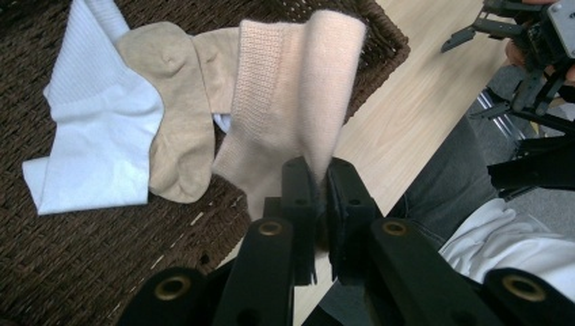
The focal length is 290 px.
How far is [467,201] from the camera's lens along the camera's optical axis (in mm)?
495

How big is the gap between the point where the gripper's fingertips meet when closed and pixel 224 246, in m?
0.113

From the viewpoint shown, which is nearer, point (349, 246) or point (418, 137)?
point (349, 246)

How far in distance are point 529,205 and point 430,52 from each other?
1398 mm

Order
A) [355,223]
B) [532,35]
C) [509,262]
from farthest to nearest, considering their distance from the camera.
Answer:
[509,262] → [532,35] → [355,223]

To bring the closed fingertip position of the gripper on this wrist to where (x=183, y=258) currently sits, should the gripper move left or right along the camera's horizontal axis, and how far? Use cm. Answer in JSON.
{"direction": "left", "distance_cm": 9.6}

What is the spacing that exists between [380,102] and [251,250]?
0.350m

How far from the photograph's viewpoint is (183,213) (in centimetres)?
28.8

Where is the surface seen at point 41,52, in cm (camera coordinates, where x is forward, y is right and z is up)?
(25.5, -21.4, 9.6)

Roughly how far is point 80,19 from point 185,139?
0.126 meters

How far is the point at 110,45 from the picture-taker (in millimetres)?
248

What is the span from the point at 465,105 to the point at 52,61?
498 mm

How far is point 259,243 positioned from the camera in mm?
65

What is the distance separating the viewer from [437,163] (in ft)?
1.629

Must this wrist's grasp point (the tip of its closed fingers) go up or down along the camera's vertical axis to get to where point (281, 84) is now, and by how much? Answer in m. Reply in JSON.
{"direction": "up", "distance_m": 0.031}

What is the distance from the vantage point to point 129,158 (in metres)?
0.263

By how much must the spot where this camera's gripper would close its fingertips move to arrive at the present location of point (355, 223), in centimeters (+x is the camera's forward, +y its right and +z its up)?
(-3.5, 0.8, -0.9)

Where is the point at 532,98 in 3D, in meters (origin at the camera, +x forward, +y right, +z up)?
(0.333, 0.281, 0.073)

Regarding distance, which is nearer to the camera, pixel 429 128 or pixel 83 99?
pixel 83 99

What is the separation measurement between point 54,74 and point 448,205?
0.549 metres

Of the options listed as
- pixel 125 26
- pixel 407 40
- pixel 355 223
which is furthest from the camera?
pixel 125 26

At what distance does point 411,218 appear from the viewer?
1.696ft

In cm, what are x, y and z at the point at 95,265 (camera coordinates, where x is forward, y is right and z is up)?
(26.2, -17.2, -9.3)

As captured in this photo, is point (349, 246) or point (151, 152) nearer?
point (349, 246)

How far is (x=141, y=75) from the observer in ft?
0.848

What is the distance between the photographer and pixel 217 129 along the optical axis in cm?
30.2

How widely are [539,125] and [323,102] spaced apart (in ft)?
5.993
